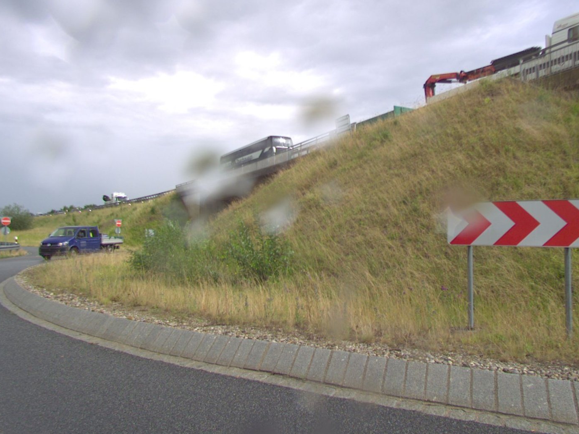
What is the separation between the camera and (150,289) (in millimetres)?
10013

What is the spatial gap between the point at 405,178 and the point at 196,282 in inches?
249

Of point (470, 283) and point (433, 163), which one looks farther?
point (433, 163)

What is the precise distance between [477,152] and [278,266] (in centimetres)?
598

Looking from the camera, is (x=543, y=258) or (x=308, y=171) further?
(x=308, y=171)

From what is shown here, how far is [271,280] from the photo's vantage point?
9.07m

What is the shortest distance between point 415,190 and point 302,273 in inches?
146

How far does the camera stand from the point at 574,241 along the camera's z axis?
4342 mm

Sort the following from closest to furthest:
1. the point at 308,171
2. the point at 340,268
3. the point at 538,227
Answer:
1. the point at 538,227
2. the point at 340,268
3. the point at 308,171

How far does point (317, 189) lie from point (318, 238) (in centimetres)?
480

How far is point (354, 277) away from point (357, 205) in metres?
3.79

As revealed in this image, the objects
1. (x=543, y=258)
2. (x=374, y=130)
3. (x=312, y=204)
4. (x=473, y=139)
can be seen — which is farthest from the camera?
(x=374, y=130)

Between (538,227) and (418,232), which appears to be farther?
(418,232)

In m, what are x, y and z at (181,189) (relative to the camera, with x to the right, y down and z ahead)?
(-14.32, -3.62, 56.64)

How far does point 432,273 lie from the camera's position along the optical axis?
297 inches

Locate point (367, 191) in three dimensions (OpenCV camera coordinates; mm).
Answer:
(2377, -757, 12570)

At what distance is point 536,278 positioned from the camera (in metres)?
6.61

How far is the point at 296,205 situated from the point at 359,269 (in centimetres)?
699

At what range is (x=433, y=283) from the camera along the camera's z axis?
6.99m

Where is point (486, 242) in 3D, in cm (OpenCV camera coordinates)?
(228, 29, 475)

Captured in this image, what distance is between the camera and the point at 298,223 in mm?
13433

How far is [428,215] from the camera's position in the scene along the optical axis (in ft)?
30.6

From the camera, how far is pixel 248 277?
10.2 m
